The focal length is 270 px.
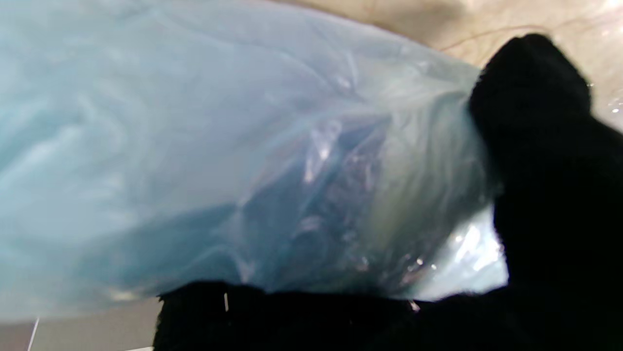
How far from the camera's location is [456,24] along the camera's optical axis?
0.297 feet

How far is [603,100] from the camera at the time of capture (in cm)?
14.2

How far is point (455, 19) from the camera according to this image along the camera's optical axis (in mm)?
89

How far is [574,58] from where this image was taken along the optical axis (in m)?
0.112

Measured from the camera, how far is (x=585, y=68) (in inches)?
4.65

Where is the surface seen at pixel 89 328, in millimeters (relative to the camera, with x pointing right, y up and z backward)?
(-240, -166, -284)

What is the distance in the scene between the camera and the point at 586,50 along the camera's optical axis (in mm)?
109

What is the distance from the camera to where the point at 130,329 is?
0.299 meters

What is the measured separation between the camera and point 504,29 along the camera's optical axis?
95mm

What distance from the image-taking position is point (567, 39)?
0.103m
